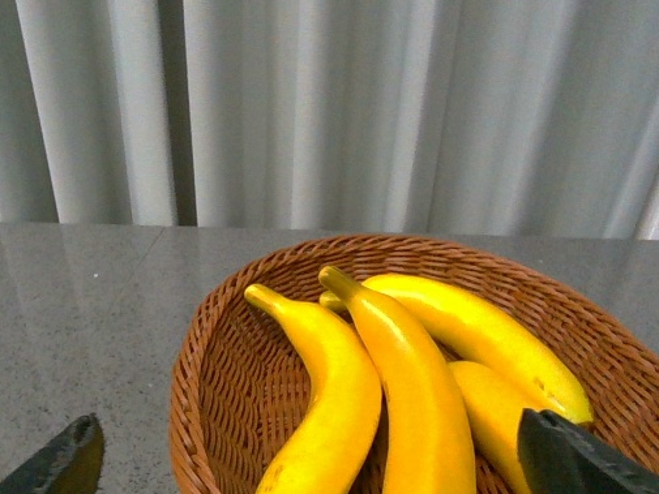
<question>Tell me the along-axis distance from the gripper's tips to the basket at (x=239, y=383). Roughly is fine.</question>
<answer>The approach depth from the fingertips to the basket at (x=239, y=383) is about 18 cm.</answer>
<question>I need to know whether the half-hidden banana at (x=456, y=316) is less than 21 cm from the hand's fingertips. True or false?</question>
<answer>False</answer>
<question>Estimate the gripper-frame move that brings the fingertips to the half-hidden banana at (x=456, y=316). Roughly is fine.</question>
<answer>In the end effector's own frame, reaching the half-hidden banana at (x=456, y=316) takes a move of 13 cm right, 11 cm down and 23 cm forward.</answer>
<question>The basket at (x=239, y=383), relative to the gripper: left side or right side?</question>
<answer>The basket at (x=239, y=383) lies to the gripper's left.</answer>
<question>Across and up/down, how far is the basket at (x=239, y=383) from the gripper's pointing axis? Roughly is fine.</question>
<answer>To center the basket at (x=239, y=383) on the tool axis, the gripper moves 2 cm left and 13 cm down.</answer>
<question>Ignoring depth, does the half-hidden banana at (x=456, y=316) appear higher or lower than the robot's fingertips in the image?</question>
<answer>The half-hidden banana at (x=456, y=316) is higher in the image.</answer>
